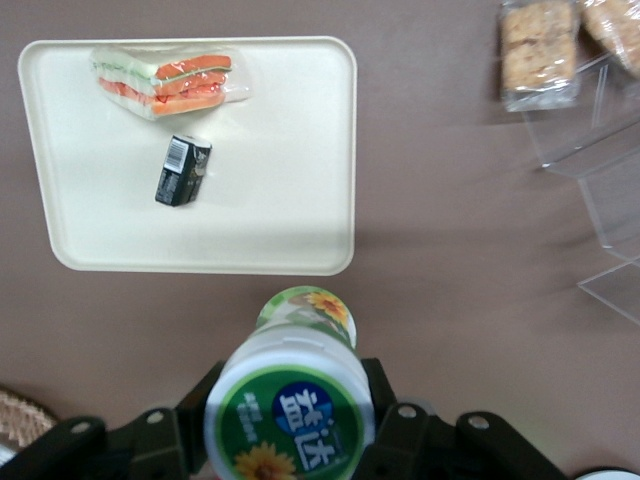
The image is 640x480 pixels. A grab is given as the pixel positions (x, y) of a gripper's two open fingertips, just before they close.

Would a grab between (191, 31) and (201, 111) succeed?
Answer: No

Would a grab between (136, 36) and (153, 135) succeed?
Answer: Yes

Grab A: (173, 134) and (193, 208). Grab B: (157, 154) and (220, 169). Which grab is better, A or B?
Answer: B

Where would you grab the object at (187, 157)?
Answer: [[156, 160], [215, 184]]

